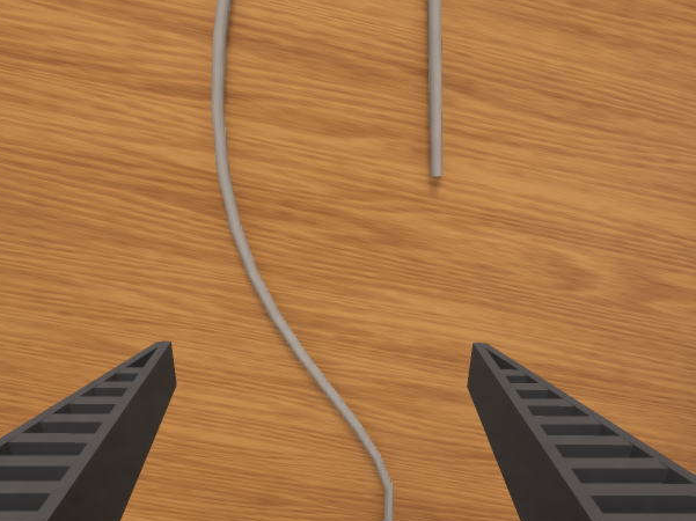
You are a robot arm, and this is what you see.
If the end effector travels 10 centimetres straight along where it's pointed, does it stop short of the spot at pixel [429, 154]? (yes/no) no
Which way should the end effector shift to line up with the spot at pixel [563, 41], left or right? right
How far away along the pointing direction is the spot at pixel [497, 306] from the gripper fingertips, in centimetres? 7.4
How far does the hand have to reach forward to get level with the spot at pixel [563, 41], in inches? 3.0
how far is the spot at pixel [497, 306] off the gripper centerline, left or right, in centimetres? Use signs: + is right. 8.0
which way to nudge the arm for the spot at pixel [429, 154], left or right right
